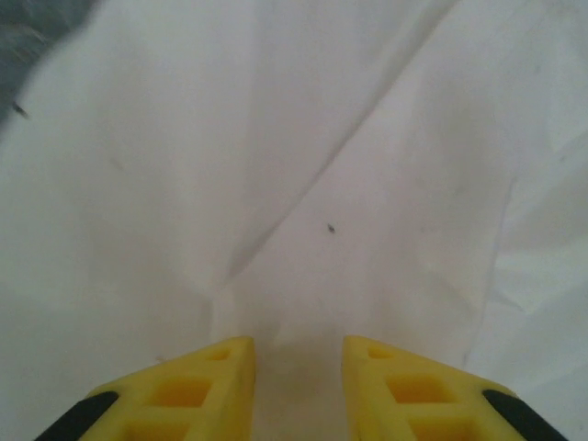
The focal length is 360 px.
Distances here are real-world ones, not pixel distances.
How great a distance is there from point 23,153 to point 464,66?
158mm

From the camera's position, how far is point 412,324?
0.130 metres

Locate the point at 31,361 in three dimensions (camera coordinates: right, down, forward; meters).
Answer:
(-0.080, 0.043, 0.106)

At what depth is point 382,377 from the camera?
0.069 metres

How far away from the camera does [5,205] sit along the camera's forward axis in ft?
0.353

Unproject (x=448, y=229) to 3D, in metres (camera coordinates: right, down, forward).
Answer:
(0.057, 0.004, 0.135)

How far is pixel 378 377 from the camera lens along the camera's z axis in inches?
2.72

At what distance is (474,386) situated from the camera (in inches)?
2.57

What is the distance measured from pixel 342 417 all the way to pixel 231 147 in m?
0.100

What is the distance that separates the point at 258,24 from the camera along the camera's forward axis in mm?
126

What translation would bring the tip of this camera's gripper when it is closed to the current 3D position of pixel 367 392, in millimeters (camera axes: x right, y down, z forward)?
(12, -3, -28)

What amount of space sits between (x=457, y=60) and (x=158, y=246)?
13.1 centimetres

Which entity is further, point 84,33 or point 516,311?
point 516,311

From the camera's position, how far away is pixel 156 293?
0.114 m

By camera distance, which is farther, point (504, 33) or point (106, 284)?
point (504, 33)

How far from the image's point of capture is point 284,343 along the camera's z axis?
121 millimetres

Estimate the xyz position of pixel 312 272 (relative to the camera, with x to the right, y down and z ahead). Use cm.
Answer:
(0.5, 1.9, 12.4)

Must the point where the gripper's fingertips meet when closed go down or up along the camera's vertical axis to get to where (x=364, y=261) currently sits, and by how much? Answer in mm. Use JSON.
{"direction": "up", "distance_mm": 20}

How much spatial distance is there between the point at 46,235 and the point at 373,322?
0.362ft

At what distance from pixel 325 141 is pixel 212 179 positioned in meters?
0.042

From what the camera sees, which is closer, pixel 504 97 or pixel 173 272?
pixel 173 272

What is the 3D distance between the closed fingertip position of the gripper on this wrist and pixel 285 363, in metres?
0.031

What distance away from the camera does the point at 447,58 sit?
0.456 feet

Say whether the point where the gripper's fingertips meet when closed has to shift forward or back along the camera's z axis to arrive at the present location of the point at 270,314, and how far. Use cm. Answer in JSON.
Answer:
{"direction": "forward", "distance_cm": 2.7}

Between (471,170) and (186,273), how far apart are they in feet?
0.366
